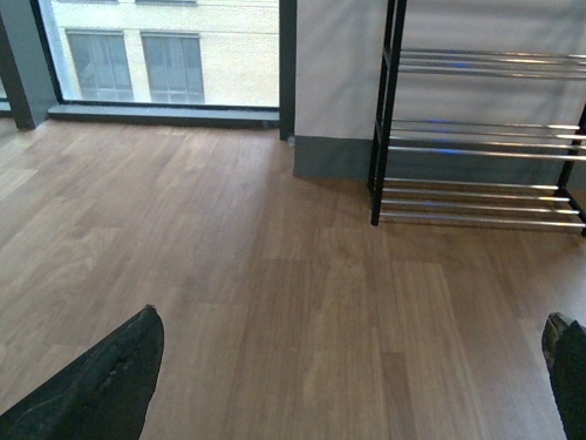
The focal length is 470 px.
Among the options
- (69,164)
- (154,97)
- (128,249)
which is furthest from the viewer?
(154,97)

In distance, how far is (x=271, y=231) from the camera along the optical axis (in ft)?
3.359

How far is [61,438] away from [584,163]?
1328 millimetres

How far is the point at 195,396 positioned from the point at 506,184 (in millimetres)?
934

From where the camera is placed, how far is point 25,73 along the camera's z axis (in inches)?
61.03

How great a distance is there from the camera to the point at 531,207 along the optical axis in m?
1.111

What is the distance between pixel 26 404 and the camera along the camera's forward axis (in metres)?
0.071

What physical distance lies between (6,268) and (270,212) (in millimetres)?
547

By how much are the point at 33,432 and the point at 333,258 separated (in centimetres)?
87.8

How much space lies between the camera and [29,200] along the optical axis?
1159mm

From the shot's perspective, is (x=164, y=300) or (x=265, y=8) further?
(x=265, y=8)

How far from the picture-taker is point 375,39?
103.3 centimetres

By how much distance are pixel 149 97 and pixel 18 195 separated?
2.236 ft

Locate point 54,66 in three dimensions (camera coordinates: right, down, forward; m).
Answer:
(-0.824, -0.531, 1.638)

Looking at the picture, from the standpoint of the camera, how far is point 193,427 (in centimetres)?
62.0

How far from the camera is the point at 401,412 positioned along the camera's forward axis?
0.635 metres

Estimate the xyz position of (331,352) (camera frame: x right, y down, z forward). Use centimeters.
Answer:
(6.0, 20.7, 72.8)

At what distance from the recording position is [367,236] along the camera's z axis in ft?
3.279

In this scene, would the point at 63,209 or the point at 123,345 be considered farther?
the point at 63,209

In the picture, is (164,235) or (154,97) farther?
(154,97)

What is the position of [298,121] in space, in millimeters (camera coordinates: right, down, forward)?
(13, -243, 1159)

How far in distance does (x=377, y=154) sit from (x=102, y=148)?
86.2 centimetres

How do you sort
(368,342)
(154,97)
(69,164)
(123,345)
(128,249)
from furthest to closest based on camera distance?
1. (154,97)
2. (69,164)
3. (128,249)
4. (368,342)
5. (123,345)
